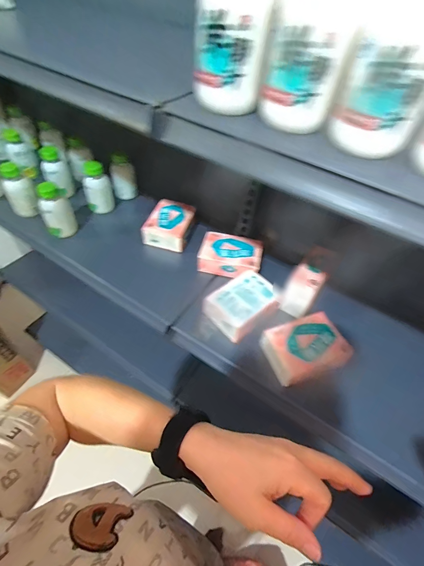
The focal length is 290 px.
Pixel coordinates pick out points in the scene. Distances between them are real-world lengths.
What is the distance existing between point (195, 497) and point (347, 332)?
3.190ft

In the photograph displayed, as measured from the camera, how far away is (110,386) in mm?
311

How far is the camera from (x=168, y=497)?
113.8cm

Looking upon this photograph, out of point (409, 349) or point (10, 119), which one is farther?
point (10, 119)

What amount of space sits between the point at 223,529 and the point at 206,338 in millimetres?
1046

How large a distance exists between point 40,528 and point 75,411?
10.2cm

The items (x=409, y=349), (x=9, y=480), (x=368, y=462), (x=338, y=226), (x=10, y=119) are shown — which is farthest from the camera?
(x=10, y=119)

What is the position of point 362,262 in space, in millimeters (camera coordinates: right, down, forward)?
(352, -47, 681)

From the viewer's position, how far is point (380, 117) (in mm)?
210

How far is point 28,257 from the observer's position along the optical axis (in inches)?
45.59

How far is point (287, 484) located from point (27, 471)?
20.1 centimetres

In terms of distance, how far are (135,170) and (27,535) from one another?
0.747 metres

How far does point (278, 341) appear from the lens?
505 mm

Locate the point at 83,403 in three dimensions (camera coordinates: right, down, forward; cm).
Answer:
(-13.3, 12.5, 30.2)

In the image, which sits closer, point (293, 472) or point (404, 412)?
point (293, 472)

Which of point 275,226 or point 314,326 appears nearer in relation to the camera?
point 314,326

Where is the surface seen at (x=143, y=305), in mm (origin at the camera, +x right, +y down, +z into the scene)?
(-236, 76, 997)

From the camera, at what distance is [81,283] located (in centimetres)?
134.7

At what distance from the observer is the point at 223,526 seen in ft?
3.796

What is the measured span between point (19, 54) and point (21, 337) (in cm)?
121.0

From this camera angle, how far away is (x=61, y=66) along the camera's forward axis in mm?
642

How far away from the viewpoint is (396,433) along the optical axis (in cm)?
49.4

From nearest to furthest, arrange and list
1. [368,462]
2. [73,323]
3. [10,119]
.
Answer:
1. [368,462]
2. [10,119]
3. [73,323]
